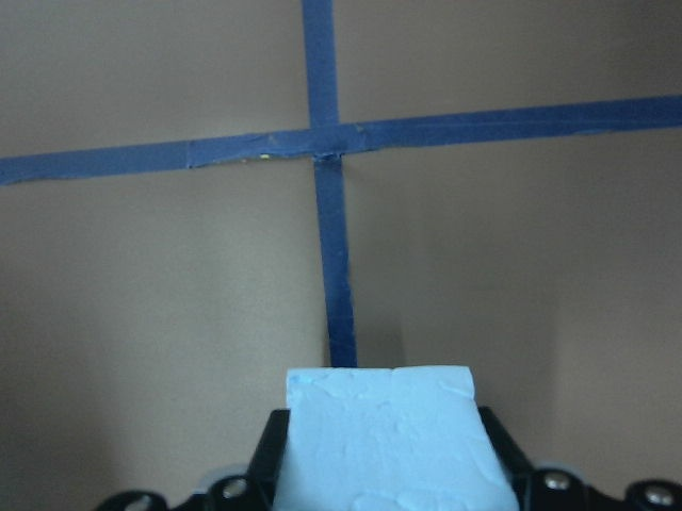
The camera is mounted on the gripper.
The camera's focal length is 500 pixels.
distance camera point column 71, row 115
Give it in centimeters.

17.9 cm

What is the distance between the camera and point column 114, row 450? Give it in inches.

8.2 in

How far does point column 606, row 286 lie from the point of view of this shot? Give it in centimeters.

17.4 cm

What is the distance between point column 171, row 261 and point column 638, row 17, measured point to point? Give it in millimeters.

179 mm

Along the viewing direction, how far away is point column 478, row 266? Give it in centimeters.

17.6 cm

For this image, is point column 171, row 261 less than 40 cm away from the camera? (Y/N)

Y

